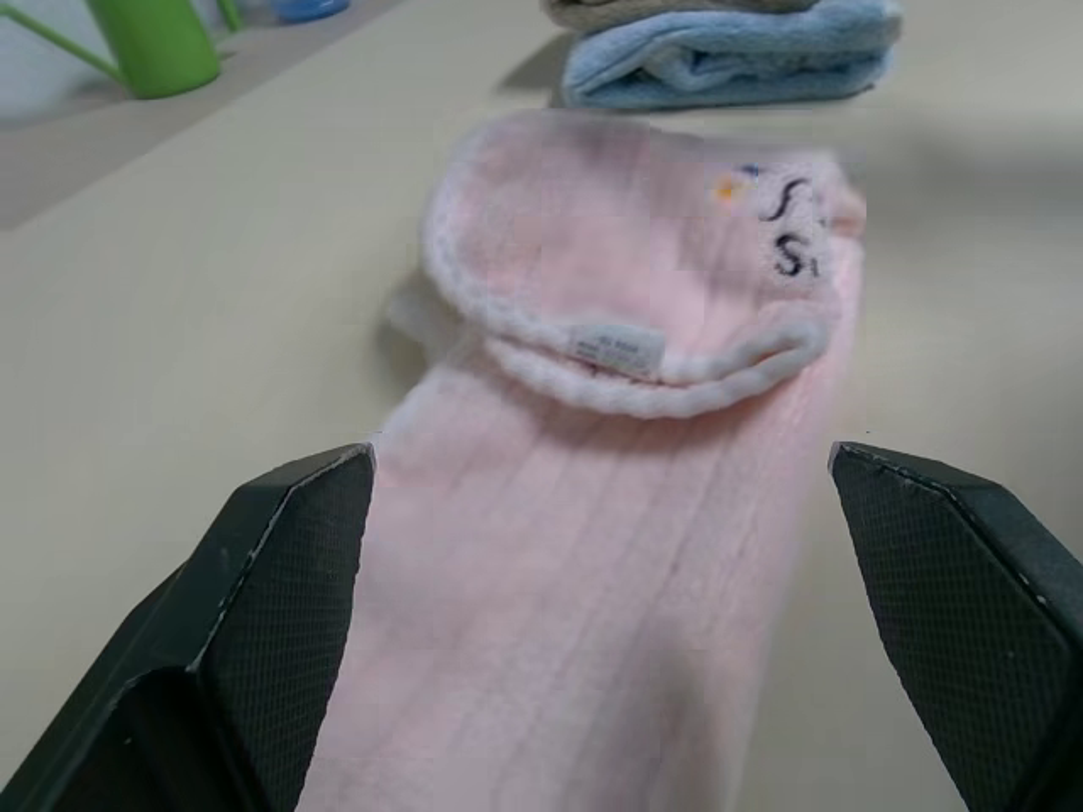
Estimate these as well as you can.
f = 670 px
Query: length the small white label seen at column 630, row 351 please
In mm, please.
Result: 23 millimetres.
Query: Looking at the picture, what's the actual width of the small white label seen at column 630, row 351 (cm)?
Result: 1.2 centimetres.
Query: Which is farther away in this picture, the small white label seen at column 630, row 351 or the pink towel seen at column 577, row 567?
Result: The small white label.
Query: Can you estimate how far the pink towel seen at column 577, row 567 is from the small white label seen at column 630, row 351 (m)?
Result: 0.057 metres.
